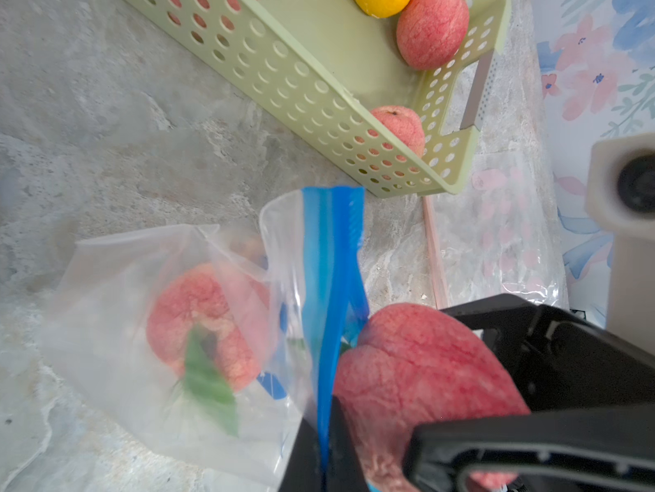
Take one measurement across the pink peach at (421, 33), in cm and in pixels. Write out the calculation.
Real span ≈ 6.5 cm
Edges: (396, 33), (466, 33)
Span in pixels = 466 - 396 = 70 px
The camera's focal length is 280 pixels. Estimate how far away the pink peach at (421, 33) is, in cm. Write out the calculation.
Depth = focal length * real span / span in pixels = 280 * 6.5 / 70 = 26.0 cm
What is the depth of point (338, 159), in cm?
24.6
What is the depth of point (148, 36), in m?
0.183
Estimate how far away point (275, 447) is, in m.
0.218
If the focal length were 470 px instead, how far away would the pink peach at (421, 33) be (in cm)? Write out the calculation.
Depth = focal length * real span / span in pixels = 470 * 6.5 / 70 = 43.6 cm
